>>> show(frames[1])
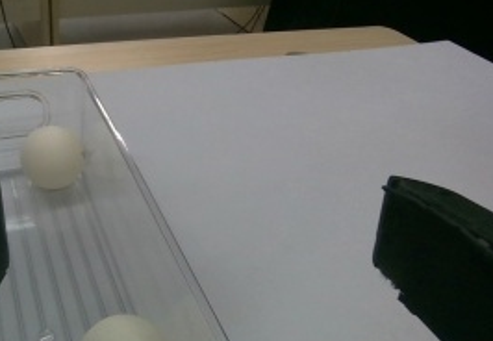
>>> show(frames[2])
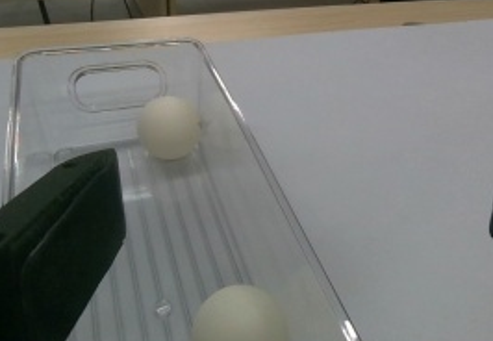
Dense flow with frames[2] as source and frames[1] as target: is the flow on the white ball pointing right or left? left
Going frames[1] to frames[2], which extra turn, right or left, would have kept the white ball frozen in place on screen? right
